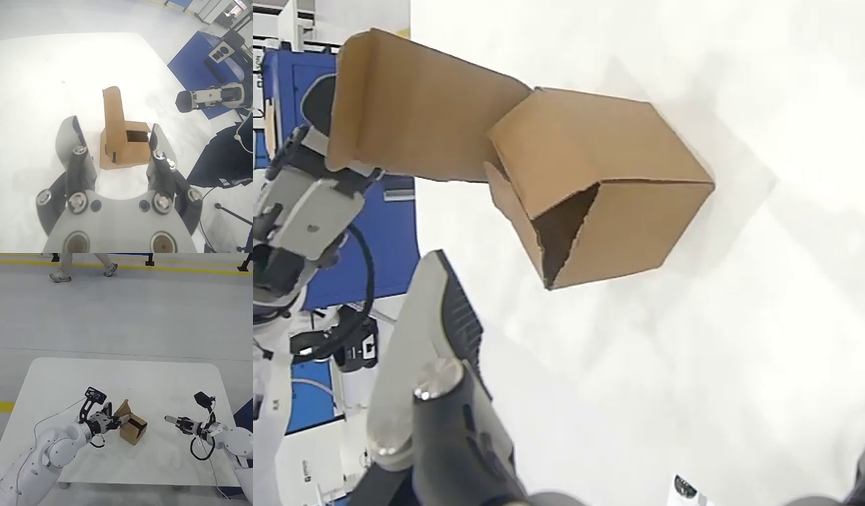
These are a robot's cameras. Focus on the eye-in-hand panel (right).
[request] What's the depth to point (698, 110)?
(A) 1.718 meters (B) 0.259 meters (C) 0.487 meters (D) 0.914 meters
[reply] (B)
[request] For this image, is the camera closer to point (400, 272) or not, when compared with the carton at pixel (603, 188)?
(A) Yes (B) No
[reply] (B)
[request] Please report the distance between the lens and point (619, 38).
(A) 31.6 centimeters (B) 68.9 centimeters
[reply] (A)
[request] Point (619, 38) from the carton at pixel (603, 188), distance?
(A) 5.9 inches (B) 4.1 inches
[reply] (A)
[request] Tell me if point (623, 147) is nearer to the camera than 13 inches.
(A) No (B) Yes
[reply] (B)
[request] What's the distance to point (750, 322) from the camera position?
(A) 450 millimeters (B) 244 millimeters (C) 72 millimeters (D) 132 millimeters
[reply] (B)
